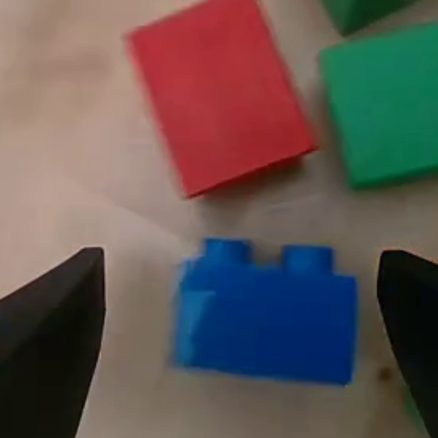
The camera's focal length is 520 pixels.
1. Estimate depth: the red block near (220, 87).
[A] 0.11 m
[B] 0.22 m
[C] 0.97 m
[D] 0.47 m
A
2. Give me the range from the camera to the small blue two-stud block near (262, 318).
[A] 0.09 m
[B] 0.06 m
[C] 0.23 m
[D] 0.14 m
A
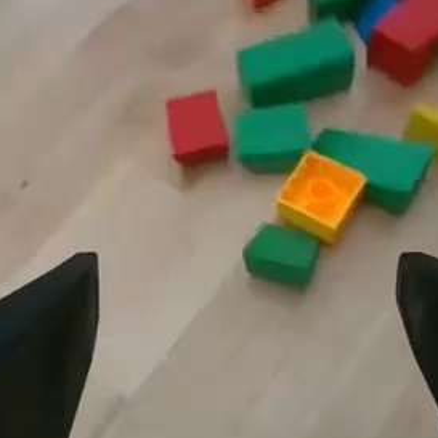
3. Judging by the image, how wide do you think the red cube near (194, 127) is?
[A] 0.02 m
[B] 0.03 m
B
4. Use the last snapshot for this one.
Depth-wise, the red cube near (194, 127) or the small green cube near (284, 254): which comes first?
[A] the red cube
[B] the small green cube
B
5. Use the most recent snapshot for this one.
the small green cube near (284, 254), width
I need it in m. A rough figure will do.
0.03 m
